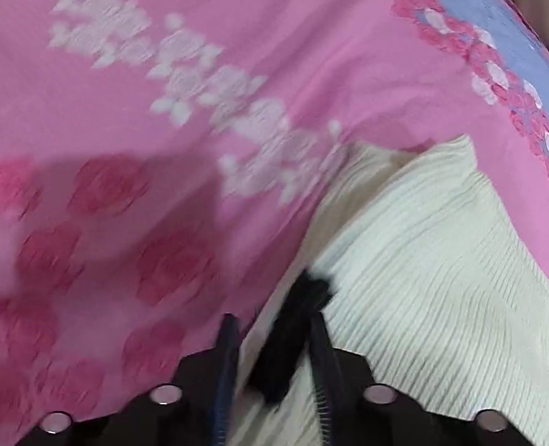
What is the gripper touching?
It appears to be touching a cream-white piece of fabric.

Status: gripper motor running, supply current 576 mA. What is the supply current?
576 mA

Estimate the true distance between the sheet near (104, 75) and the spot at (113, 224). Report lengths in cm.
8.5 cm.

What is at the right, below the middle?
Cream-white ribbed fabric

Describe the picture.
A black gripper reaches over a cream-white garment or cloth lying on a pink fabric with red and white flowers.

